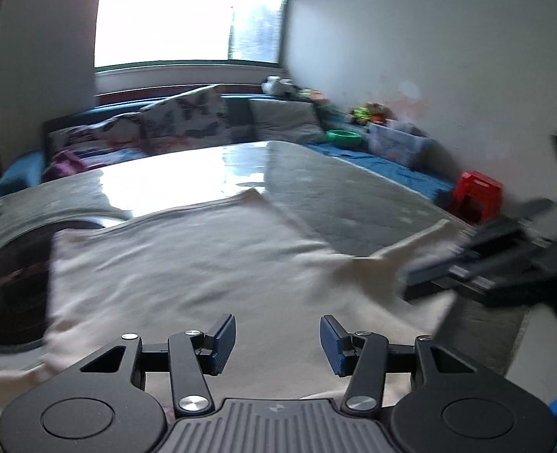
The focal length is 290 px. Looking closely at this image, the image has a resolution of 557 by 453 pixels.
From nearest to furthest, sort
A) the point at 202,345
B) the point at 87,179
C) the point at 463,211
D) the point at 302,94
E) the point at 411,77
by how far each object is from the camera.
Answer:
1. the point at 202,345
2. the point at 87,179
3. the point at 463,211
4. the point at 411,77
5. the point at 302,94

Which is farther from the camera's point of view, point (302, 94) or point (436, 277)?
point (302, 94)

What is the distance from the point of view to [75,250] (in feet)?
0.819

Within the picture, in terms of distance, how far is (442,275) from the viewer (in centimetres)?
15.7

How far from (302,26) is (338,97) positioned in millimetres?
1002

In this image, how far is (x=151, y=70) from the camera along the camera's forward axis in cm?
210.8

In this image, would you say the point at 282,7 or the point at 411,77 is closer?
the point at 411,77

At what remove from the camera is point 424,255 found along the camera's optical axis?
0.288m

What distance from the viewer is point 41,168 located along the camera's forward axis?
1.095 metres

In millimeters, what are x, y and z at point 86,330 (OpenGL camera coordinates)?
(-144, -74, -165)

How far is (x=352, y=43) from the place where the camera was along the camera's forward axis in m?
2.156

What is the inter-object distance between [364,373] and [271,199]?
346 millimetres

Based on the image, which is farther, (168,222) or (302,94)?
(302,94)

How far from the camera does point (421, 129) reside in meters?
1.911

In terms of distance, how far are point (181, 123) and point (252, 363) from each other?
1.852 metres

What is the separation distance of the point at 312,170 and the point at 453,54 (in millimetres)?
1910

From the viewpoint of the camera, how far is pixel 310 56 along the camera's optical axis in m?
2.598

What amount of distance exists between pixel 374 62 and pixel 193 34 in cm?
172.2

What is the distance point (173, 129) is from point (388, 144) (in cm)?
150.9

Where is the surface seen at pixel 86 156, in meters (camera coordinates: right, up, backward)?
(-1.113, 0.432, -1.348)

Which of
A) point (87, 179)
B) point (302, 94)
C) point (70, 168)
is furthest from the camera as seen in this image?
point (302, 94)

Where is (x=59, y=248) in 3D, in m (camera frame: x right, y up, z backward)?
(-0.242, -0.019, -0.245)

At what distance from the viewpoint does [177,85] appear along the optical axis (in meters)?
2.139
